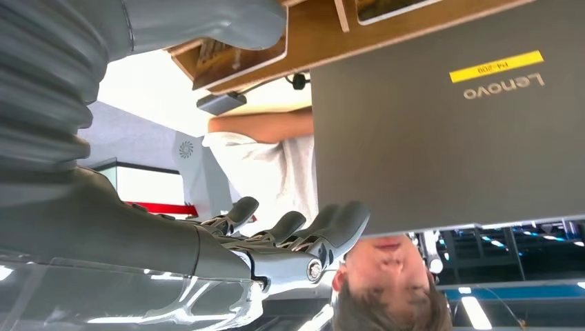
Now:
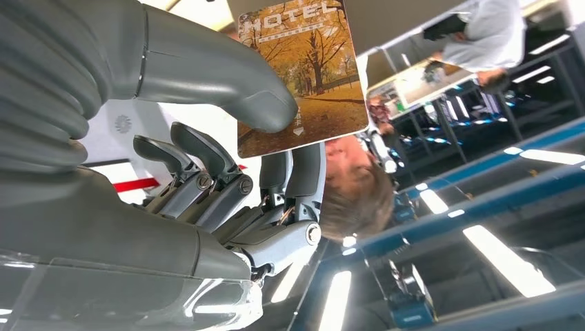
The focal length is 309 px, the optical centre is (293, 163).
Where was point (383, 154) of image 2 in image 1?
[430, 250]
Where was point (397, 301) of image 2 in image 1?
out of view
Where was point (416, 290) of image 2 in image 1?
out of view
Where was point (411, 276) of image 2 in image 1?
out of view
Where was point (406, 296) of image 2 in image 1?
out of view
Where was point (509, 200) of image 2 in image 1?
out of view
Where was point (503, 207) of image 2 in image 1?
out of view
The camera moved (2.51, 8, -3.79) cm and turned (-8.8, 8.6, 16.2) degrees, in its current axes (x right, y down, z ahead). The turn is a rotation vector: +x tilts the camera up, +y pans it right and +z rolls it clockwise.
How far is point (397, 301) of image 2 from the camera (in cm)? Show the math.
In image 1: out of view, so can't triangulate
Estimated depth: about 222.3 cm
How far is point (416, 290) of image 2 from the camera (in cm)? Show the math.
In image 1: out of view, so can't triangulate
Estimated depth: about 218.3 cm
